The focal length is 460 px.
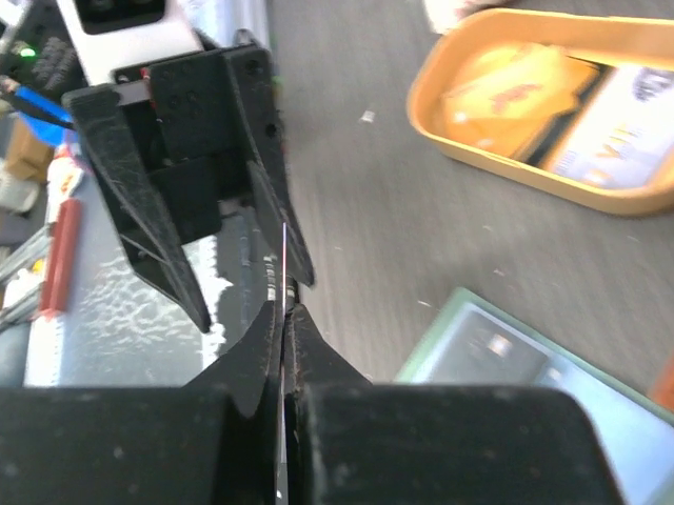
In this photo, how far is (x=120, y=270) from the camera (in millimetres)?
621

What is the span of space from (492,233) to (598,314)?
0.085 meters

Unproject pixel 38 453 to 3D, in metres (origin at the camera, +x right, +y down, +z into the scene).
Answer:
(-0.020, 0.014, 0.029)

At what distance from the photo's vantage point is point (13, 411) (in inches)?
1.20

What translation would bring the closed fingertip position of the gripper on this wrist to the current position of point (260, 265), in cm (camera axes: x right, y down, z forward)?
(-6.1, -0.6, 31.3)

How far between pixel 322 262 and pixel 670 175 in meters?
0.253

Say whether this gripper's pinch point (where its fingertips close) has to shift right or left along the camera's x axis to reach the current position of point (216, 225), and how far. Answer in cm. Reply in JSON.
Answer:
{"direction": "left", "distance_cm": 5.4}

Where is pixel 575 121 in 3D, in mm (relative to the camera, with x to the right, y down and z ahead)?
(156, -86, 316)

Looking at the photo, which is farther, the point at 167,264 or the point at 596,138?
the point at 596,138

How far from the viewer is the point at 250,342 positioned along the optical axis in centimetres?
10.4

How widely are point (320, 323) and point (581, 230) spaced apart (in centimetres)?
21.0

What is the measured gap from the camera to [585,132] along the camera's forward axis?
312 mm

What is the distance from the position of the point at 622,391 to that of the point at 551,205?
12.2 centimetres

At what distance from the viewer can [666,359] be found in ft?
0.866

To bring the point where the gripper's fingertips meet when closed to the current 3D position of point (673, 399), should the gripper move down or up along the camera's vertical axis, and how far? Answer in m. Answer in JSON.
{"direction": "down", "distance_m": 0.047}

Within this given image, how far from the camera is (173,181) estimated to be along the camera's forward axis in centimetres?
23.4

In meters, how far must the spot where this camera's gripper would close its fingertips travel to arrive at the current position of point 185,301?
0.075

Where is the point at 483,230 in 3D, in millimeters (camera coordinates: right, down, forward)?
(105, -16, 341)

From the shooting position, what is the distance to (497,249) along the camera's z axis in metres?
0.333

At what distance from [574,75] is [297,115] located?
0.268 metres

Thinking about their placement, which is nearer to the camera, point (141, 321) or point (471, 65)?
point (471, 65)

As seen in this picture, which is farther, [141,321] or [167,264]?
[141,321]

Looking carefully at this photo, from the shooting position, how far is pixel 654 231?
0.283 metres

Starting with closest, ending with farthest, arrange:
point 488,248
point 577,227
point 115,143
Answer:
point 115,143, point 577,227, point 488,248

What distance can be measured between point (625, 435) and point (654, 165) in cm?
15.5

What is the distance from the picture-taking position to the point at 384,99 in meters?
0.430

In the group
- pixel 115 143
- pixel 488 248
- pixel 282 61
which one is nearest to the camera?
pixel 115 143
